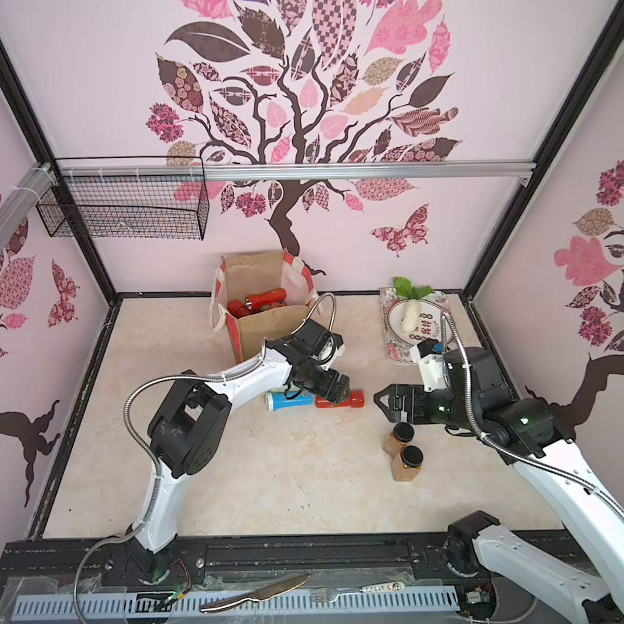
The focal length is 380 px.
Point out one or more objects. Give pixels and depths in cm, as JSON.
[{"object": "white radish toy green leaves", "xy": [413, 295], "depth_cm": 119.1}]
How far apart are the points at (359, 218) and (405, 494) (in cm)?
73.2
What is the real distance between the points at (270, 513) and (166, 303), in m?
0.72
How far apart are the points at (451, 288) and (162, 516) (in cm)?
112.0
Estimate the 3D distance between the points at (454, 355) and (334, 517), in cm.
46.1
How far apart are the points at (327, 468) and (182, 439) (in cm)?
46.2
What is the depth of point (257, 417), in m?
0.96
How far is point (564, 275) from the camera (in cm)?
88.2
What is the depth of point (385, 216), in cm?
107.9
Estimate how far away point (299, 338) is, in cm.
76.8
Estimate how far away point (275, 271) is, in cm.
105.6
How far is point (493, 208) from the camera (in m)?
1.08
